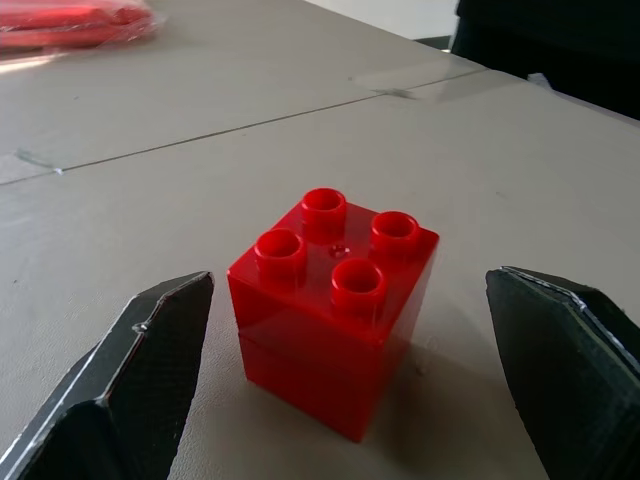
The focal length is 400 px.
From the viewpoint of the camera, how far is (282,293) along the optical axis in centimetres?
7.6

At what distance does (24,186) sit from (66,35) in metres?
0.208

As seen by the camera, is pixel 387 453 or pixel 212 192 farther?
pixel 212 192

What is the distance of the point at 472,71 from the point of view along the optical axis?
29.2 centimetres

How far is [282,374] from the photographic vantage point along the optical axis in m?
0.090

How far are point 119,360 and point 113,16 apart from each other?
348mm

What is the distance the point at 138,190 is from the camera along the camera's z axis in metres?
0.163

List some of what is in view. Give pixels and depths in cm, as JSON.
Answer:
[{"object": "red cube", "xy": [334, 304], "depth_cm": 7.5}]

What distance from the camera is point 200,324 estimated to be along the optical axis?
0.092 m

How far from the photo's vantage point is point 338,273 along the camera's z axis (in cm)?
7.4

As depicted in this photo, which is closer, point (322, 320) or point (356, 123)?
point (322, 320)

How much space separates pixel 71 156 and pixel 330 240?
15.8 cm

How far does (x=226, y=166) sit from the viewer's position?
17.7 centimetres

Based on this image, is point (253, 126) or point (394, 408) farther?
point (253, 126)

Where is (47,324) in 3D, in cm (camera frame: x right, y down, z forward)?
(-7.6, 2.4, 11.1)

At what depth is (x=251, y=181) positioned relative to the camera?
0.549 feet

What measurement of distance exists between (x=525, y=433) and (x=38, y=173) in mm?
204

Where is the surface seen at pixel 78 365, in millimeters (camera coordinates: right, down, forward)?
(-37, 20, 61)
